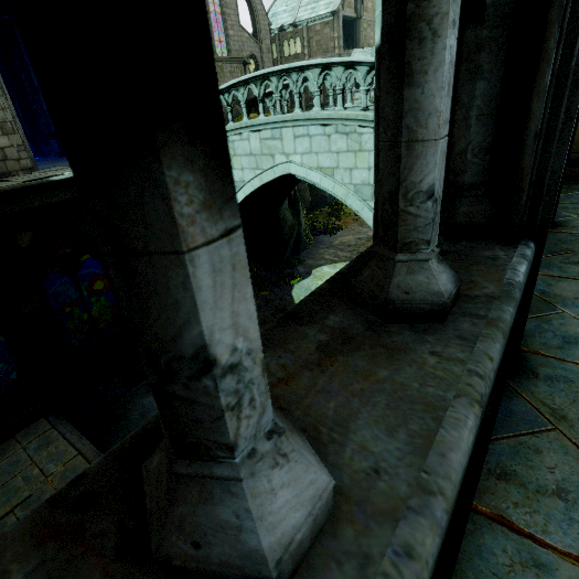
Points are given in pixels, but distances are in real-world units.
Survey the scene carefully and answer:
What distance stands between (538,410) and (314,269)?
15033 millimetres

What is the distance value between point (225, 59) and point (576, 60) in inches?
1569

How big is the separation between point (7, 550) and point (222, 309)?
2.45 feet

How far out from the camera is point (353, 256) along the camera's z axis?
692 inches

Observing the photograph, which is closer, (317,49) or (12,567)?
(12,567)

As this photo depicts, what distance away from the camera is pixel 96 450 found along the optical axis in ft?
29.4

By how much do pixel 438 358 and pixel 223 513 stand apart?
2.61 ft

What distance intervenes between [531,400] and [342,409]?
1.79m

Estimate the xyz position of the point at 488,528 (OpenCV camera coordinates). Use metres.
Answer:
(0.86, 1.04, 1.55)

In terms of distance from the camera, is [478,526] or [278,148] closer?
[478,526]

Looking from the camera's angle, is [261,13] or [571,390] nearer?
[571,390]

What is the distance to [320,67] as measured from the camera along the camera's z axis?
9.20m

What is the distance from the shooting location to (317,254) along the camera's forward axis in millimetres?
18815

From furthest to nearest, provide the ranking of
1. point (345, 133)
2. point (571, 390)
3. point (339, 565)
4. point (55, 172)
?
point (55, 172)
point (345, 133)
point (571, 390)
point (339, 565)

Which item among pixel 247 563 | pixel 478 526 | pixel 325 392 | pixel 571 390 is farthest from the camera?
pixel 571 390

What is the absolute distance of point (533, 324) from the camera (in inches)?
111

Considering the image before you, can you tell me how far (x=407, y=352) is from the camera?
3.78 feet

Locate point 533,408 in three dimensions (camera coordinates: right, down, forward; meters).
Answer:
(1.41, 0.70, 2.10)

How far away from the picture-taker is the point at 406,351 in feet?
3.80

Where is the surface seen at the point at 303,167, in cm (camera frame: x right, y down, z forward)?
(40, -359, 1042)

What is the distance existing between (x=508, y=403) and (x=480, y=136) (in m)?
1.53

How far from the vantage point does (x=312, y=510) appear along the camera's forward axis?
2.08 ft

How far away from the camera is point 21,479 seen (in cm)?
818
